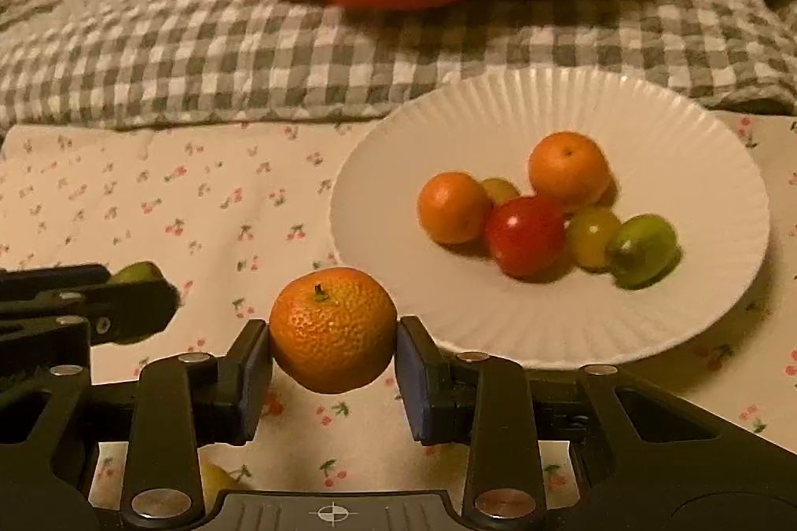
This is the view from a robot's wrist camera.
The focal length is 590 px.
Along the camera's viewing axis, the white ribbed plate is 267mm out.
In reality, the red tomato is 38mm wide.
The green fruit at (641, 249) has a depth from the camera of 218mm.
